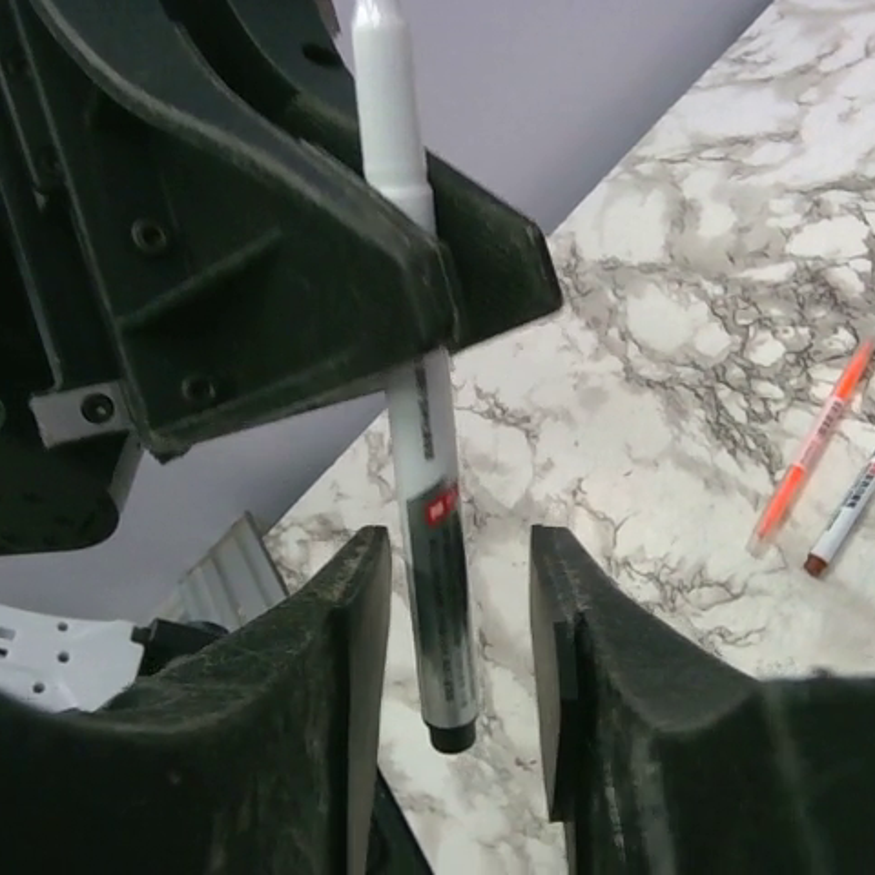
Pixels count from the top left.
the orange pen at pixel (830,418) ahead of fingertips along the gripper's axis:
8.2 inches
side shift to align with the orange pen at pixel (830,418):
7.6 inches to the right
